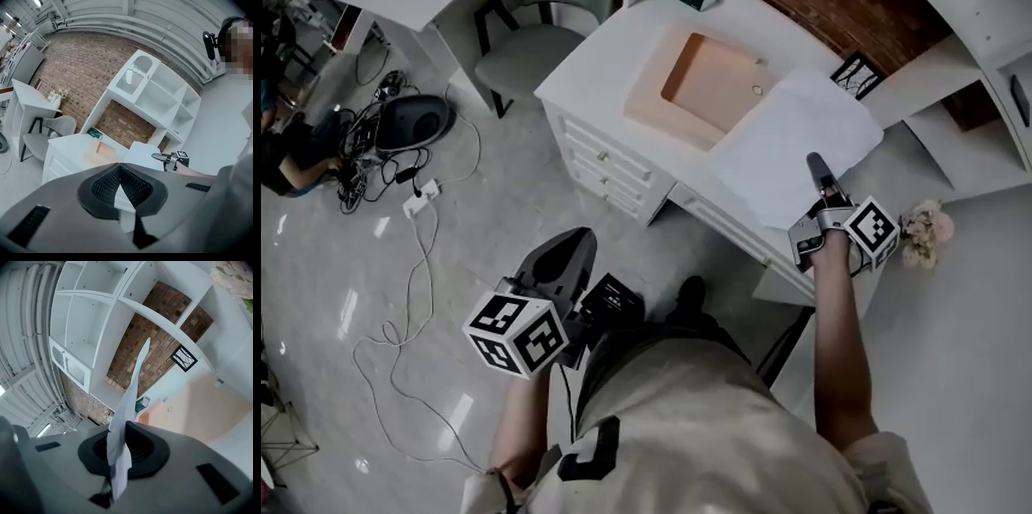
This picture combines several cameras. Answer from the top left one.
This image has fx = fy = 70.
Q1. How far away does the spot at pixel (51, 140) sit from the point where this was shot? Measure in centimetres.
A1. approx. 30.9 cm

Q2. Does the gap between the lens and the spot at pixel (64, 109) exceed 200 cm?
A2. no

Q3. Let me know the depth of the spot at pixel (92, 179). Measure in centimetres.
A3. approx. 5.8 cm

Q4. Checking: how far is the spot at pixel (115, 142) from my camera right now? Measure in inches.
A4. approx. 35.9 in

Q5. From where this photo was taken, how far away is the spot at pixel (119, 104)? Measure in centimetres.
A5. approx. 97.2 cm

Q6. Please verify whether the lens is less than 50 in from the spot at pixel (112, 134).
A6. yes

